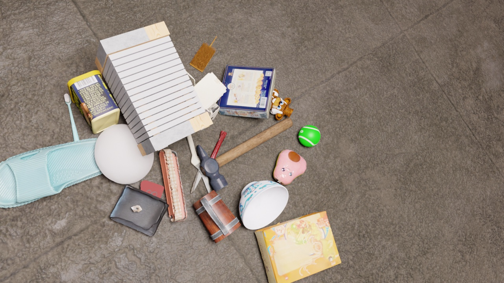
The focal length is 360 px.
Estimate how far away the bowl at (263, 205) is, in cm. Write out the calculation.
Edges: (238, 204), (286, 204)
True span ≈ 12.6 cm
Apparent span = 286 − 238 = 48 px
Depth = focal length × true span / apparent span = 360 × 12.6 / 48 = 94.5 cm
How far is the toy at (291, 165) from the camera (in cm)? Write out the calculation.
Edges: (297, 153), (277, 182)
True span ≈ 10.0 cm
Apparent span = √((297 − 277)² + (182 − 153)²) = 35 px
Depth = focal length × true span / apparent span = 360 × 10.0 / 35 = 102.9 cm
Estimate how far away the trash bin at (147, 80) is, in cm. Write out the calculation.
Edges: (124, 32), (176, 141)
True span ≈ 27.5 cm
Apparent span = √((176 − 124)² + (141 − 32)²) = 121 px
Depth = focal length × true span / apparent span = 360 × 27.5 / 121 = 81.8 cm
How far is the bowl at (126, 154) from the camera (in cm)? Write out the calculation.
Edges: (100, 133), (143, 178)
True span ≈ 14.9 cm
Apparent span = √((143 − 100)² + (178 − 133)²) = 62 px
Depth = focal length × true span / apparent span = 360 × 14.9 / 62 = 86.5 cm
